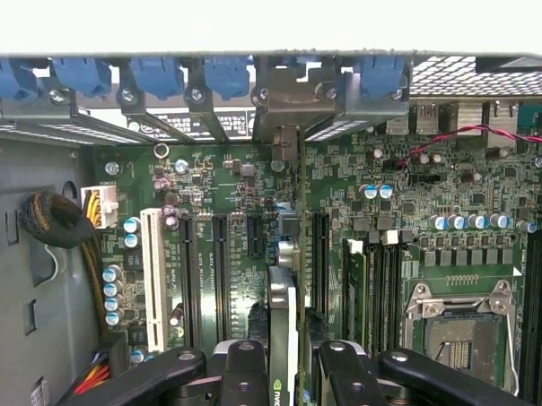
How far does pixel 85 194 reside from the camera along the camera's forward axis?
7.50 inches

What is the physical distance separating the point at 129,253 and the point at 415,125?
0.615 feet

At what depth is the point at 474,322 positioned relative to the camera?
0.765 feet

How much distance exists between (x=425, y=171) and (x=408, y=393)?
16.1 centimetres

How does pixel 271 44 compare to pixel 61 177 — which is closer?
pixel 271 44

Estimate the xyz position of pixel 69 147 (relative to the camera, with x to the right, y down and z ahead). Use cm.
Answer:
(-11.2, -3.1, 19.4)

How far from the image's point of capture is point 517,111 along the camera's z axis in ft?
0.709

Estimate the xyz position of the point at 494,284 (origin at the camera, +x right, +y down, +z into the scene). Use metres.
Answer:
(0.149, 0.054, 0.233)

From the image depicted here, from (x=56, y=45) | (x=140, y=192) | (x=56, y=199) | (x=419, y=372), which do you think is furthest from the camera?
(x=140, y=192)

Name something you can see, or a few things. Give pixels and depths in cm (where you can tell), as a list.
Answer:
- blue clips [161, 75]: 9.4 cm
- gpu [284, 304]
- green motherboard [223, 178]: 21.8 cm
- open processor socket [456, 334]: 23.3 cm

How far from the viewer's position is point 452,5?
0.225 feet

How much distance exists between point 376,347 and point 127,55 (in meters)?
0.225

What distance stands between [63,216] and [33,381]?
7.8cm

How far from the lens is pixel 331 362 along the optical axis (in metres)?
0.094

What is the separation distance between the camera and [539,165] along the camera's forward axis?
0.751 ft

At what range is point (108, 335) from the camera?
0.215 metres

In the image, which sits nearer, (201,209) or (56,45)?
(56,45)

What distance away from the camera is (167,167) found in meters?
0.215
